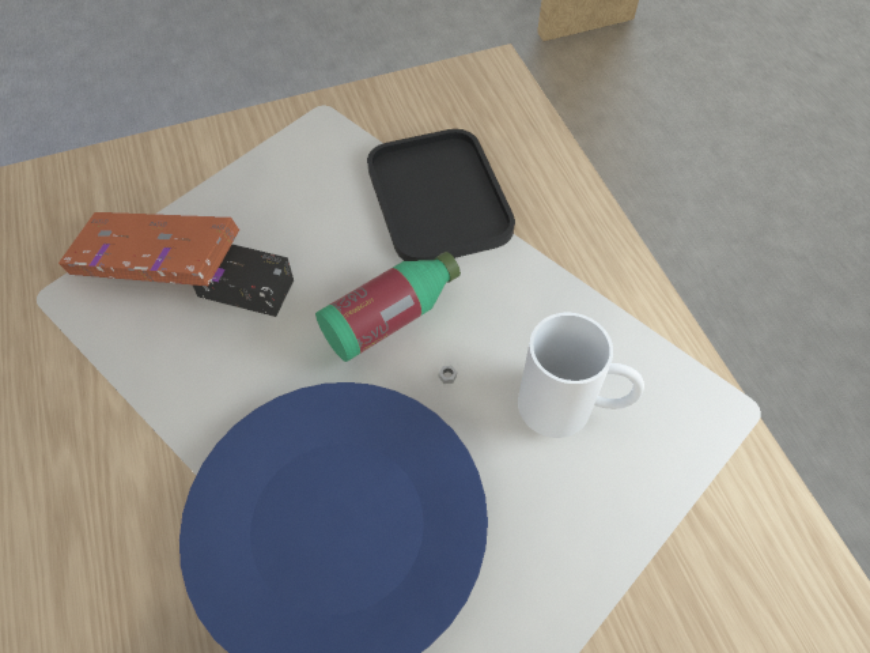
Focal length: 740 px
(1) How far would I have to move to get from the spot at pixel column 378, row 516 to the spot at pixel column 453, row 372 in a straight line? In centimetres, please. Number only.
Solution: 16
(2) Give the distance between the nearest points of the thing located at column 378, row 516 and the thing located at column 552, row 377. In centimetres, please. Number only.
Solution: 7
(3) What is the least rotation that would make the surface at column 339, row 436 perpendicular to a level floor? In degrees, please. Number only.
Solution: 73
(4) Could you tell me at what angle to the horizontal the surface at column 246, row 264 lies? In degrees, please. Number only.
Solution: 0
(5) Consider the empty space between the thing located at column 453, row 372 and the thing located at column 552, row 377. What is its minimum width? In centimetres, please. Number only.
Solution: 6
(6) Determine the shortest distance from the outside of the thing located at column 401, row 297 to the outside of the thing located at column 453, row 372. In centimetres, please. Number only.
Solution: 6
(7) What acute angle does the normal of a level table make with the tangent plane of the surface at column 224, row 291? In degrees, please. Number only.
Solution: 0
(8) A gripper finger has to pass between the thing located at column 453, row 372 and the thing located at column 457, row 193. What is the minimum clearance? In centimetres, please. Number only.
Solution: 13
